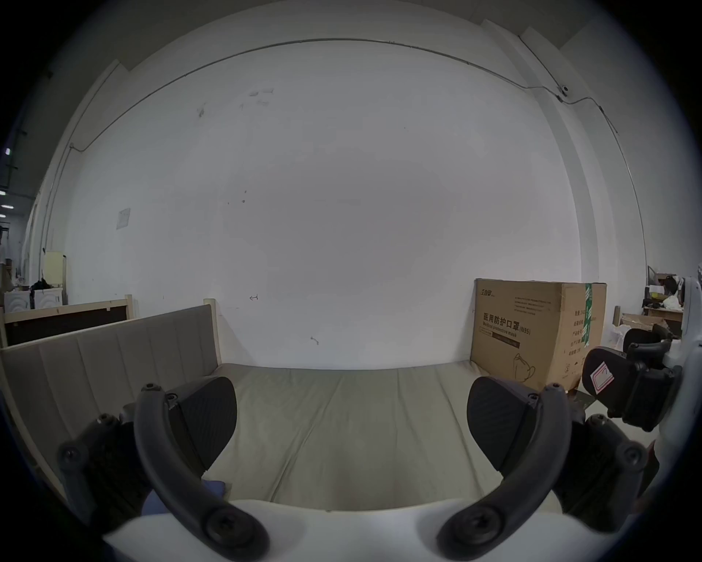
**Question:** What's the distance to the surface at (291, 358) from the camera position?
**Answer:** Around 1062mm.

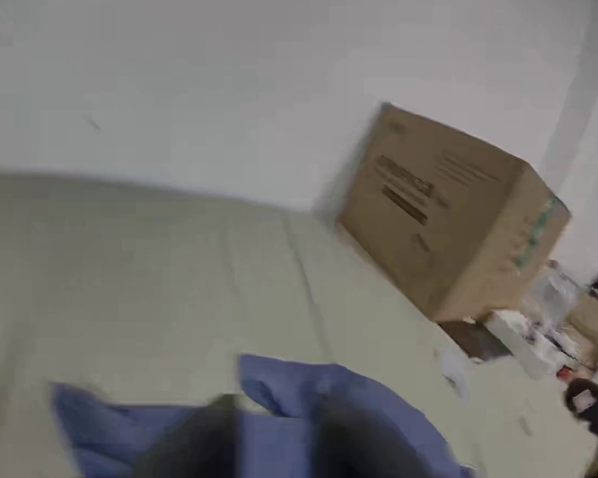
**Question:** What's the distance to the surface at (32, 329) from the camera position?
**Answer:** Around 332mm.

